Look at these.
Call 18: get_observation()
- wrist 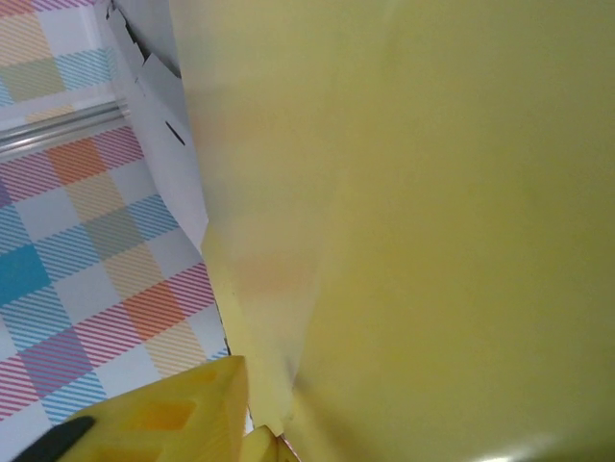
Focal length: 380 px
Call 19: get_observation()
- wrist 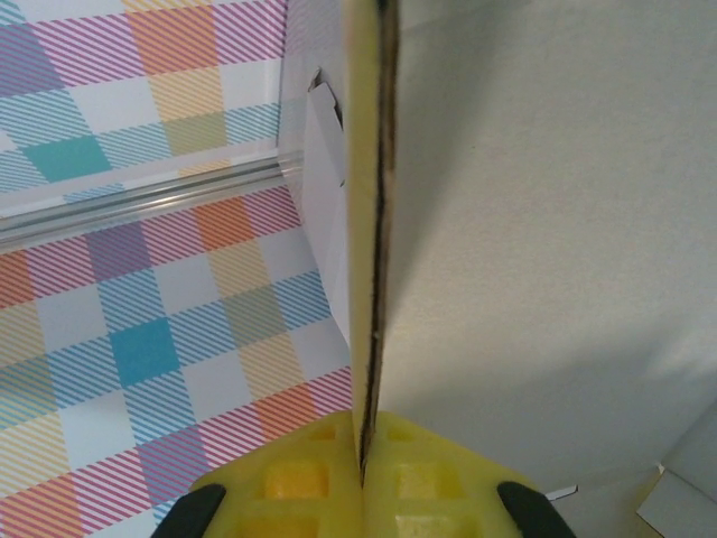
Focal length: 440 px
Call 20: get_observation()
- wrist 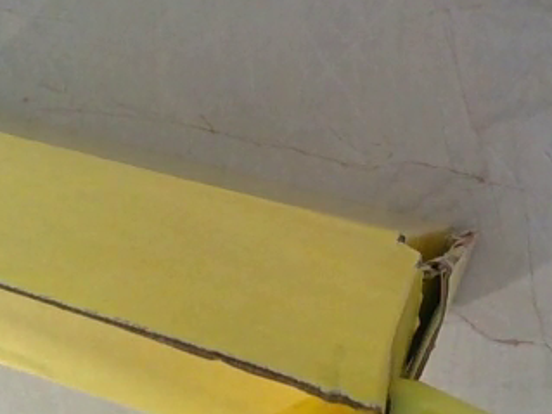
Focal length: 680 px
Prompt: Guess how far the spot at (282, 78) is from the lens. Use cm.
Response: 23.8 centimetres

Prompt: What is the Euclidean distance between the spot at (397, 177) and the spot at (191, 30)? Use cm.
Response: 9.2 centimetres

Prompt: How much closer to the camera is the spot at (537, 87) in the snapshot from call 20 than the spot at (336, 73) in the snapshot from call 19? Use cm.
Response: 19.5 centimetres

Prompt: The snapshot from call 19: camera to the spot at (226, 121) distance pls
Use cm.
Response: 65.4 centimetres

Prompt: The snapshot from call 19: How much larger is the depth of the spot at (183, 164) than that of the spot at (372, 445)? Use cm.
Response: 63.7 centimetres

